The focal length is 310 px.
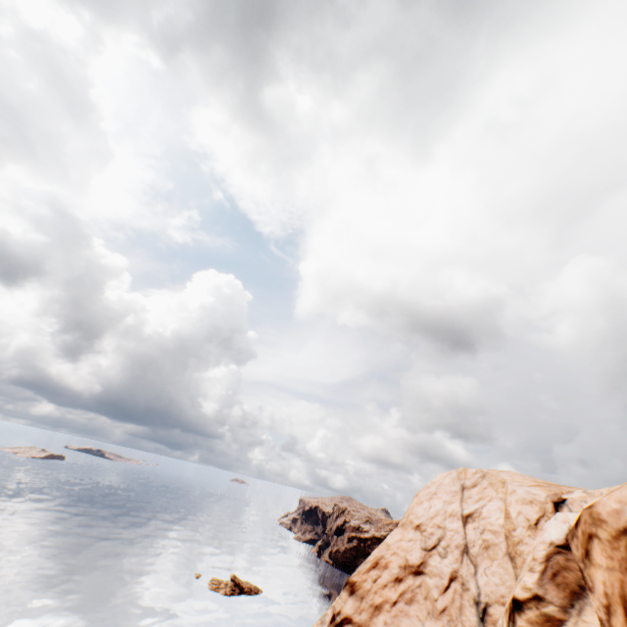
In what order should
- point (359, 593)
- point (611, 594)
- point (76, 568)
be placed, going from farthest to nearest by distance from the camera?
1. point (76, 568)
2. point (359, 593)
3. point (611, 594)

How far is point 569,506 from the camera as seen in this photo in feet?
88.6

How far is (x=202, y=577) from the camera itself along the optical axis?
61.5 m

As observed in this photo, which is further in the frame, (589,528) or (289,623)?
(289,623)

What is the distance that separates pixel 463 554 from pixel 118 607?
47.9 meters

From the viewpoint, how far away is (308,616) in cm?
5550

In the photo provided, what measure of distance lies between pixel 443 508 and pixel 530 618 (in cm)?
2952

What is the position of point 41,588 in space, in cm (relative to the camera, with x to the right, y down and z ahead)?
(-3883, 3925, 4478)

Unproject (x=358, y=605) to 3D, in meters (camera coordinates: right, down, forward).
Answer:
(5.55, 36.44, 39.06)

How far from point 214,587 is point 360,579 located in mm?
32781

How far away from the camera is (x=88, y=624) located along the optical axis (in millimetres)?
39344

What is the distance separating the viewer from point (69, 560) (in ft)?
181

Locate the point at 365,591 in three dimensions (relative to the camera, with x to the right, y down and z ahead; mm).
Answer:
(6640, 35188, 39719)

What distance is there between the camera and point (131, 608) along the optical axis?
45062 mm

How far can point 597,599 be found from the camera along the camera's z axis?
420 inches

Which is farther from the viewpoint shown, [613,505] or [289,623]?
[289,623]

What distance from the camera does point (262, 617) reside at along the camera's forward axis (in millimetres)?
51344

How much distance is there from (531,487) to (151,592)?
5914 cm

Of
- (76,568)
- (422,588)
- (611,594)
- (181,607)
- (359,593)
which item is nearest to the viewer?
(611,594)

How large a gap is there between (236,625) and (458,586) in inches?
1403

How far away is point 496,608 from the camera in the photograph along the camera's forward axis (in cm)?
2791

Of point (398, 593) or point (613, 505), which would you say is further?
point (398, 593)

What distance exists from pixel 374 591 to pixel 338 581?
50.8 metres
